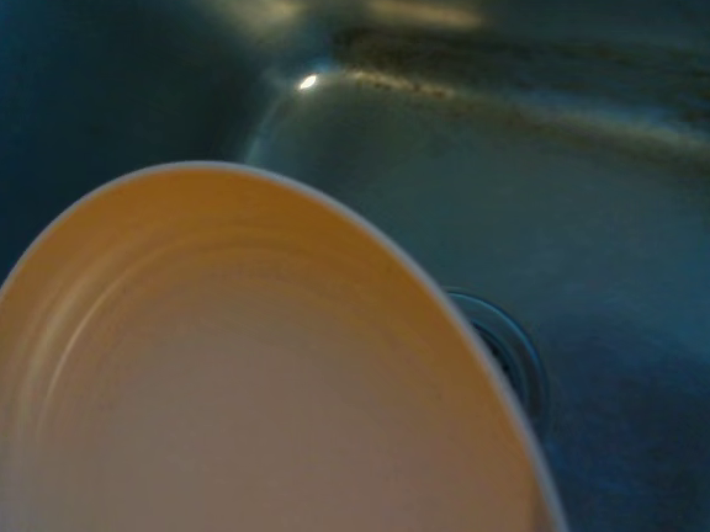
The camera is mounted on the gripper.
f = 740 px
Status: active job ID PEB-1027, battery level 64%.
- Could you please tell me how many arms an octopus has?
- An octopus has eight arms.
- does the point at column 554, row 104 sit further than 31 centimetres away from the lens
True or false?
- true
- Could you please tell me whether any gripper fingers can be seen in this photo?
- No, none are visible.
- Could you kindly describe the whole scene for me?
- A rounded orange dish with a pale rim fills much of the lower left of the view. Behind it is a dim metal sink with a round drain partly hidden by the dish's edge. Some brownish marks and a small bright reflection can be seen near the top of the sink.
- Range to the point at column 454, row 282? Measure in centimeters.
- 41.4 centimetres
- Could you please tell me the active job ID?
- PEB-1027
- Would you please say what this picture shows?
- It shows a round orange dish with a pale rim in front of a metal sink with a drain.
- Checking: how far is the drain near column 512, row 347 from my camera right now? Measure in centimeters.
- 39.0 centimetres
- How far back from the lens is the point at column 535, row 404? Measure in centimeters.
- 38.3 centimetres
